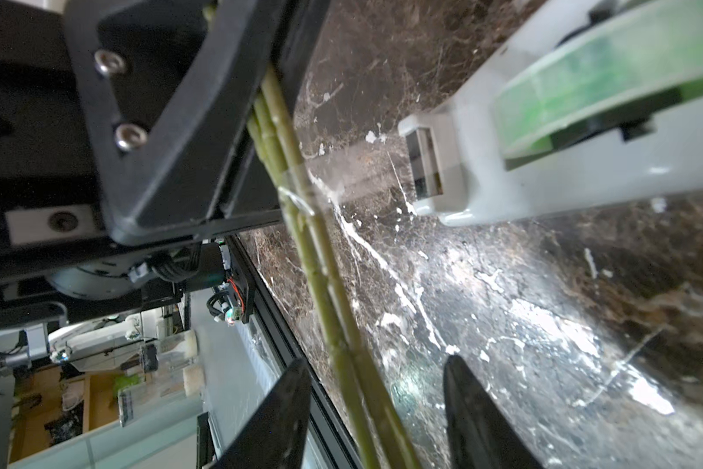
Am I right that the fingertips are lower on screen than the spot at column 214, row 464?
No.
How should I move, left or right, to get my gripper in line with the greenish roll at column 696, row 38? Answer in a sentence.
Relative to the gripper, the greenish roll at column 696, row 38 is on the right.
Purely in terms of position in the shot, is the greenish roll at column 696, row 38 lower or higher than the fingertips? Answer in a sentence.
In the shot, the greenish roll at column 696, row 38 appears higher than the fingertips.
